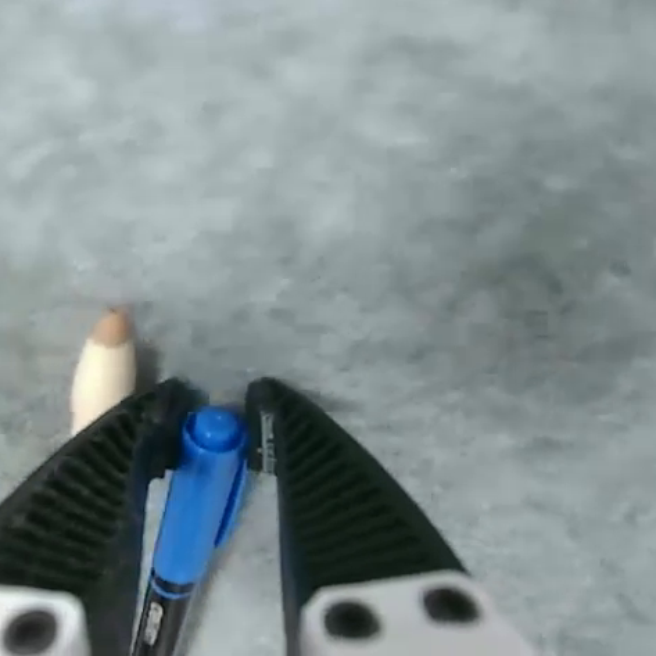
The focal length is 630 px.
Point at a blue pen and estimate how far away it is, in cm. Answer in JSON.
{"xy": [192, 511], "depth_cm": 12.0}
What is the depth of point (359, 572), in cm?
8.3
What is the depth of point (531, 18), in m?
0.087
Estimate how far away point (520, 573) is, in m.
0.140
